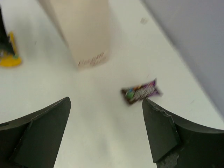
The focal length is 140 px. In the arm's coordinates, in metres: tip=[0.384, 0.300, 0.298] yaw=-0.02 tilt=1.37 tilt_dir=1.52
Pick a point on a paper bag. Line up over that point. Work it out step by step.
Paper bag: pixel (85, 31)
Going straight down, the gripper lands at: (93, 135)
Error right in the picture ≈ -0.042 m
Error up in the picture ≈ 0.205 m
Picture right, in the arm's axes = (cos(yaw), sin(yaw)) = (cos(-0.02), sin(-0.02)) = (1.000, -0.020)
Picture up, in the arm's axes = (-sin(yaw), cos(yaw)) = (0.020, 1.000)
Move = error right × picture right + error up × picture up = -0.042 × (1.000, -0.020) + 0.205 × (0.020, 1.000) = (-0.038, 0.206) m
Target = tip + move = (0.384, 0.300) + (-0.038, 0.206) = (0.346, 0.506) m
Length of the move = √((-0.038)² + 0.206²) = 0.209 m
Lined up before moving (within 0.02 m)? 0.209 ≥ 0.02, so no
